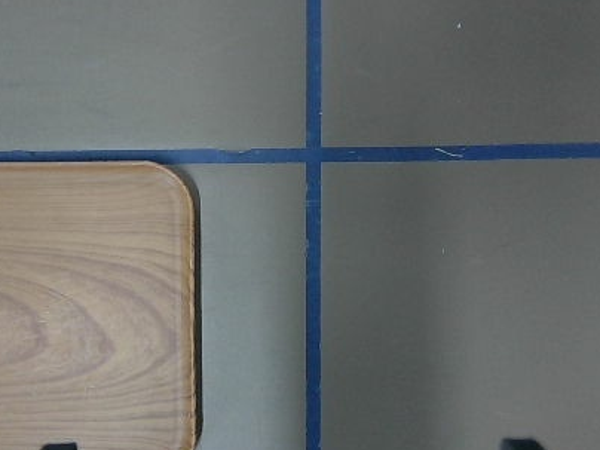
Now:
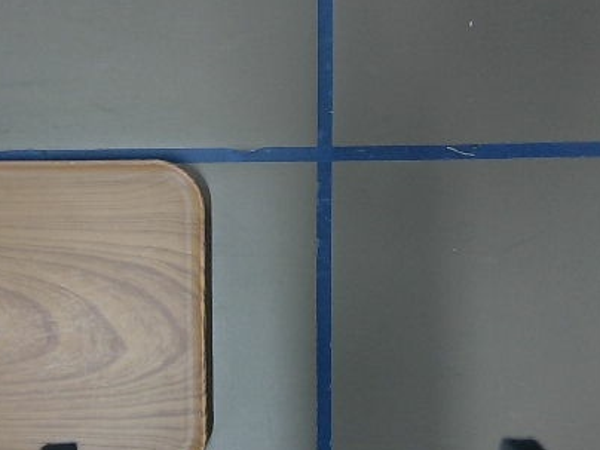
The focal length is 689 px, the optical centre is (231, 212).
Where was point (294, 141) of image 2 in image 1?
[283, 143]
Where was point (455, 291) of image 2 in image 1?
[443, 292]
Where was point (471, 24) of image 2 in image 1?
[459, 26]
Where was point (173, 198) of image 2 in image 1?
[161, 199]
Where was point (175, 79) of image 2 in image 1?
[164, 80]
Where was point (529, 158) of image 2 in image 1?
[517, 159]
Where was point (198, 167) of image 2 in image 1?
[187, 168]
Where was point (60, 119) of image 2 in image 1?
[48, 120]
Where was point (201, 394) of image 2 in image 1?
[190, 395]
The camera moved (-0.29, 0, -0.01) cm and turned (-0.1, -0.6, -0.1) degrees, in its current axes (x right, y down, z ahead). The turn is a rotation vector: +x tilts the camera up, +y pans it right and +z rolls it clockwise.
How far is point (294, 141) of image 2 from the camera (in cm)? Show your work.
Match in image 1: (283, 143)
Lens distortion: small
Corrected for the turn = (283, 143) rotated by (0.1, 0.6, 0.1) degrees = (290, 142)
Parallax in x = 290 - 294 = -4 px, too small to triangulate
Depth by eye ~ 46.8 cm
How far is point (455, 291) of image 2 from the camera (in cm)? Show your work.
Match in image 1: (443, 292)
Lens distortion: small
Corrected for the turn = (443, 292) rotated by (0.1, 0.6, 0.1) degrees = (451, 291)
Parallax in x = 451 - 455 = -4 px, too small to triangulate
Depth by eye ~ 47.2 cm
